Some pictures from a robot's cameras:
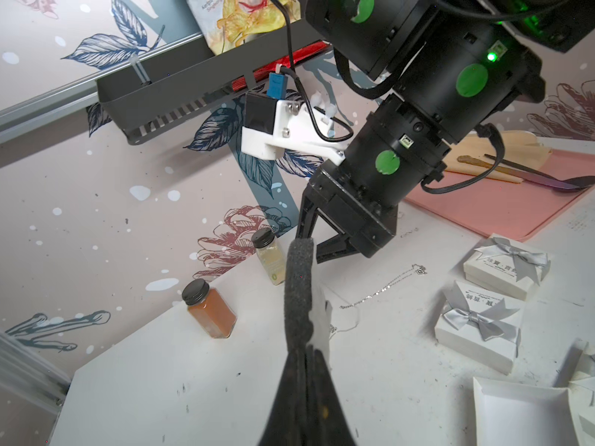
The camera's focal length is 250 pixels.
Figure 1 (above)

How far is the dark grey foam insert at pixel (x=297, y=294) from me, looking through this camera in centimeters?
10.4

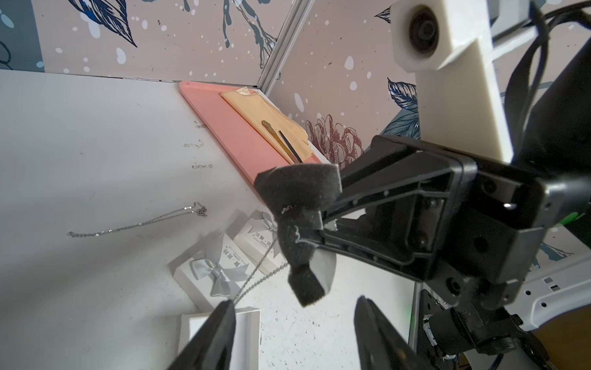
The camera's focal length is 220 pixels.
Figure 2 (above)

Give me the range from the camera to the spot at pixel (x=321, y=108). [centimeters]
75.3

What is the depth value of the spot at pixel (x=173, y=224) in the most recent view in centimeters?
30.5

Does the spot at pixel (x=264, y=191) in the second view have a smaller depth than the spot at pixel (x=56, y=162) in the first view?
yep

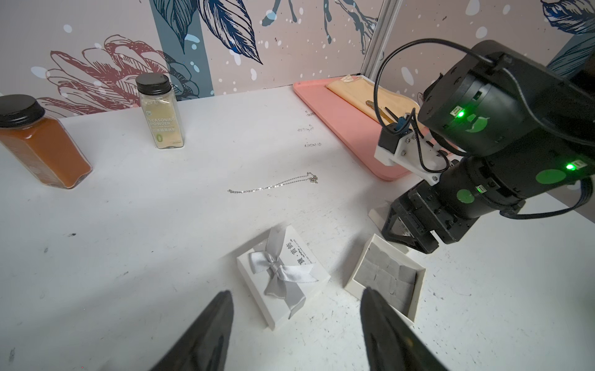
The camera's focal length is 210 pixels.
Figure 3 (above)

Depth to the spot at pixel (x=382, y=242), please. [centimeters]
27.6

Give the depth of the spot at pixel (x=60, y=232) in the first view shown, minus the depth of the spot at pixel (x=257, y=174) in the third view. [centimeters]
12.1

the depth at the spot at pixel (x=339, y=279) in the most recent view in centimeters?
26.5

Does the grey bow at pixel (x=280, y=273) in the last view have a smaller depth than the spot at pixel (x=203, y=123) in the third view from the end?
yep

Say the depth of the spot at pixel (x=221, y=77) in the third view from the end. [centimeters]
36.9

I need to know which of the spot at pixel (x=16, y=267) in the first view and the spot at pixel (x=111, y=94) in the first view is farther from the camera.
spot at pixel (x=16, y=267) in the first view

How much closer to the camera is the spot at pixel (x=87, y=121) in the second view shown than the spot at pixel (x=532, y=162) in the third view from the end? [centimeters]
14.7

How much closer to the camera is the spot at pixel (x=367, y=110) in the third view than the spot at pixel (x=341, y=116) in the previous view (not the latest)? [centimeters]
17.3

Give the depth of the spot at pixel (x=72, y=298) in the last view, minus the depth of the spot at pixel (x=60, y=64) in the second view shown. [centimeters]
-16.8

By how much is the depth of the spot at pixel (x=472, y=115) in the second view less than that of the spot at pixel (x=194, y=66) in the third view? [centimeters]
36.7

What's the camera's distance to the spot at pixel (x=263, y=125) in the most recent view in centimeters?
45.8

